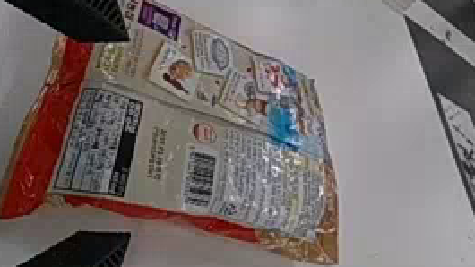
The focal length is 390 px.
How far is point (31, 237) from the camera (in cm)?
20.1
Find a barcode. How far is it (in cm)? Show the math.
Pixel: (203, 162)
Edge pixels: (195, 209), (203, 152)
Size in pixels = √((203 − 195)² + (209 − 152)²) = 58 px
Actual size ≈ 3.5 cm
Depth = focal length × actual size / size in pixels = 390 × 3.5 / 58 = 23.5 cm
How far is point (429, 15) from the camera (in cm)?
364.0
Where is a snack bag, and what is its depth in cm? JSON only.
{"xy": [174, 131], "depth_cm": 23.5}
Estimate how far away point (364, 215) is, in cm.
37.3
